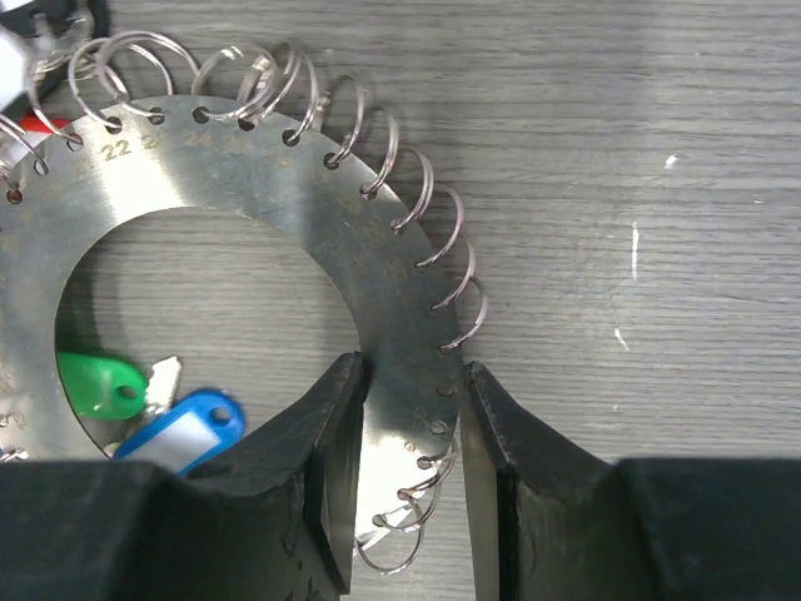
(1) Should the camera pan right to bring the green tag at (104, 382) to the centre of the shot?
Solution: no
(2) Should a person facing the camera turn right to look at the green tag at (104, 382)?
Solution: yes
